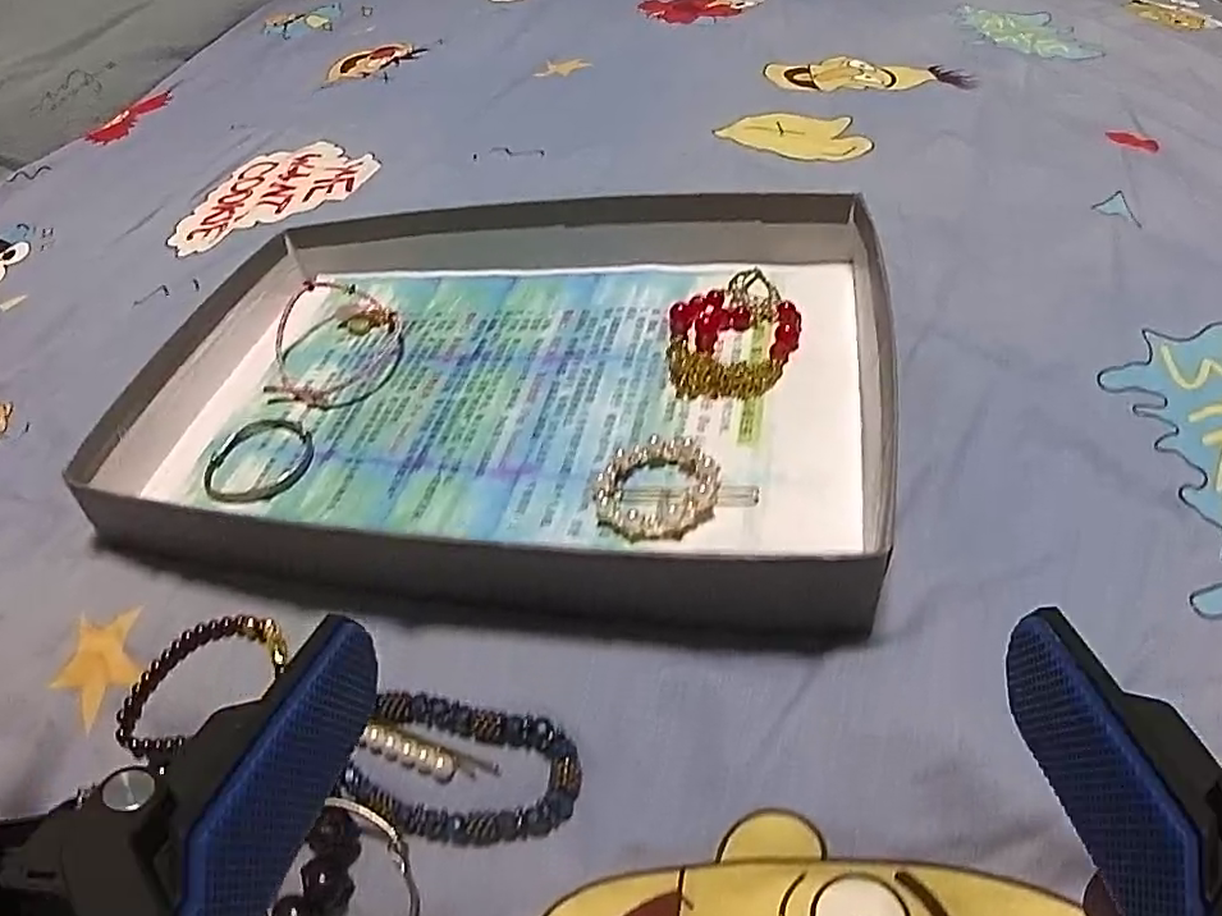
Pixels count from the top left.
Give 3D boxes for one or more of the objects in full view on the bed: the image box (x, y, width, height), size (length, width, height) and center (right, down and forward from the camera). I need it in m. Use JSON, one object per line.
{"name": "gray shallow box", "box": [65, 193, 832, 442], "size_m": [0.316, 0.204, 0.032], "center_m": [-0.054, -0.034, 0.291]}

